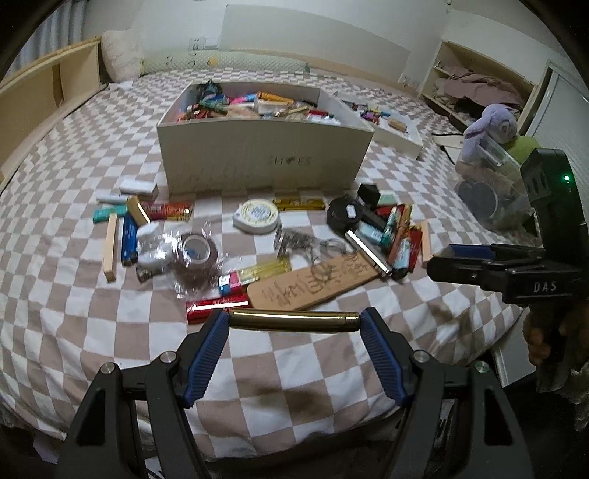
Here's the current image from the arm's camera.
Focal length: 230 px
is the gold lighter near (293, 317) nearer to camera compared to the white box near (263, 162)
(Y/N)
Y
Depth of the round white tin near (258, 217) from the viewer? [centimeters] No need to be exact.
Approximately 28 cm
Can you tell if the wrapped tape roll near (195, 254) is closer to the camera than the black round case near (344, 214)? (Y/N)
Y
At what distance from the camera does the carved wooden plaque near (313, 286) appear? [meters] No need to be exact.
Approximately 0.24 m
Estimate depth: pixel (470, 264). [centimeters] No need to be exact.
Approximately 12 cm
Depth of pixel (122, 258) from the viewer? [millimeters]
Approximately 209 mm
